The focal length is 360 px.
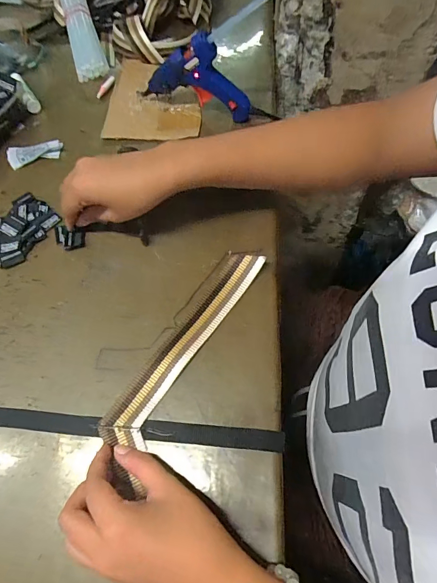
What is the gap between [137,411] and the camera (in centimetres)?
30.8

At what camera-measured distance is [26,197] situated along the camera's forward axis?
42.1 centimetres

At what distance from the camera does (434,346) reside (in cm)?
18.6

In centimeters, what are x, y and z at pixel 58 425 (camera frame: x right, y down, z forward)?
(-13.8, 11.6, 30.7)

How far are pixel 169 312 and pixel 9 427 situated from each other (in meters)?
0.170

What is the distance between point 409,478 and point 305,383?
0.904ft

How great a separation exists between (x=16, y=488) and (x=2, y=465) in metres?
0.024

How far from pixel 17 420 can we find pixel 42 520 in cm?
8.2

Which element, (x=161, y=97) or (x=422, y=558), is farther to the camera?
(x=161, y=97)

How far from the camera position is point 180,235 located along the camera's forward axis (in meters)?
0.397

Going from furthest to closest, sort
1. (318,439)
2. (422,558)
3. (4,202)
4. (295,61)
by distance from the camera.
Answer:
(295,61) → (4,202) → (318,439) → (422,558)

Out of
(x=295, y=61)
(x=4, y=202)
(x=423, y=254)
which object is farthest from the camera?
(x=295, y=61)

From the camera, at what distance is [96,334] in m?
0.344

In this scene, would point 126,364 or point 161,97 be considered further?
point 161,97

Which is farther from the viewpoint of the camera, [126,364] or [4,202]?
[4,202]

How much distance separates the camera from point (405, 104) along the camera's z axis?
0.992 ft

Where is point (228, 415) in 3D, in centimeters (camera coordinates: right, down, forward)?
(0.8, 10.6, 30.5)

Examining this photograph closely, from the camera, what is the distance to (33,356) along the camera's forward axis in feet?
1.104

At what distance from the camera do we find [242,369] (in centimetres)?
32.6

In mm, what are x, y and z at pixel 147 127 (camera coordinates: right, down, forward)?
(-93, -215, 470)

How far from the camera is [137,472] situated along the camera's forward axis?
10.48 inches

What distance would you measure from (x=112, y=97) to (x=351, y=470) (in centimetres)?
52.4

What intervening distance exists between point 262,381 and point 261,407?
23 millimetres
